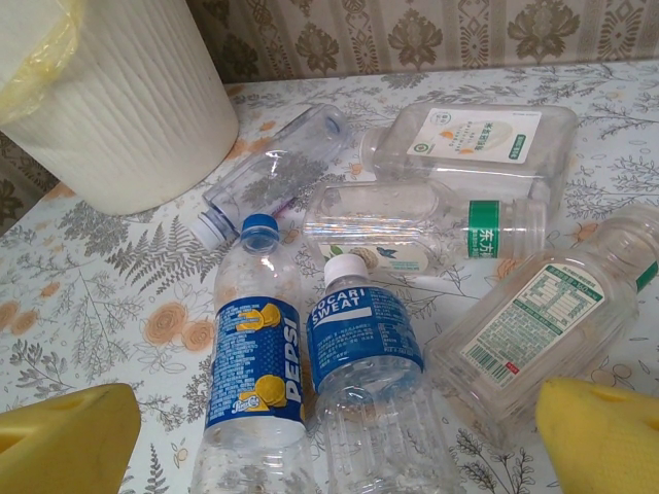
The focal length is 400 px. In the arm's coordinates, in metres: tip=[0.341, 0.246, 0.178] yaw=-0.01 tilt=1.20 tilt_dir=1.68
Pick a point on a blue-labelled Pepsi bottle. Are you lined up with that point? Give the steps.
Blue-labelled Pepsi bottle: pixel (251, 361)
Where the gripper would land if lowered vertically: below the picture
Gap right in the picture ~ -0.079 m
Gap up in the picture ~ 0.071 m
Picture right, in the arm's axes = (cos(yaw), sin(yaw)) = (cos(-0.01), sin(-0.01)) = (1.000, -0.010)
Picture up, in the arm's axes = (-sin(yaw), cos(yaw)) = (0.010, 1.000)
Move = gap right * picture right + gap up * picture up = -0.079 * (1.000, -0.010) + 0.071 * (0.010, 1.000) = (-0.078, 0.072) m
Target = tip + move = (0.341, 0.246) + (-0.078, 0.072) = (0.263, 0.318) m
Length of the move = sqrt((-0.078)**2 + 0.072**2) = 0.106 m
Lined up (within 0.02 m)? 0.106 >= 0.02, so no
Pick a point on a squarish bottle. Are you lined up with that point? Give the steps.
Squarish bottle: pixel (535, 329)
Where the gripper would land if lowered vertically: below the picture
Gap right in the picture ~ 0.071 m
Gap up in the picture ~ 0.064 m
Picture right, in the arm's axes = (cos(yaw), sin(yaw)) = (cos(-0.01), sin(-0.01)) = (1.000, -0.010)
Picture up, in the arm's axes = (-sin(yaw), cos(yaw)) = (0.010, 1.000)
Move = gap right * picture right + gap up * picture up = 0.071 * (1.000, -0.010) + 0.064 * (0.010, 1.000) = (0.072, 0.063) m
Target = tip + move = (0.341, 0.246) + (0.072, 0.063) = (0.413, 0.309) m
Length of the move = sqrt(0.072**2 + 0.063**2) = 0.096 m
Lined up (within 0.02 m)? 0.096 >= 0.02, so no
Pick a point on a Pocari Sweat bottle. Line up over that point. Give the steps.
Pocari Sweat bottle: pixel (366, 344)
Where the gripper would land if lowered vertically: below the picture
Gap right in the picture ~ -0.012 m
Gap up in the picture ~ 0.068 m
Picture right, in the arm's axes = (cos(yaw), sin(yaw)) = (cos(-0.01), sin(-0.01)) = (1.000, -0.010)
Picture up, in the arm's axes = (-sin(yaw), cos(yaw)) = (0.010, 1.000)
Move = gap right * picture right + gap up * picture up = -0.012 * (1.000, -0.010) + 0.068 * (0.010, 1.000) = (-0.011, 0.068) m
Target = tip + move = (0.341, 0.246) + (-0.011, 0.068) = (0.330, 0.314) m
Length of the move = sqrt((-0.011)**2 + 0.068**2) = 0.069 m
Lined up already (within 0.02 m)? 0.069 >= 0.02, so no
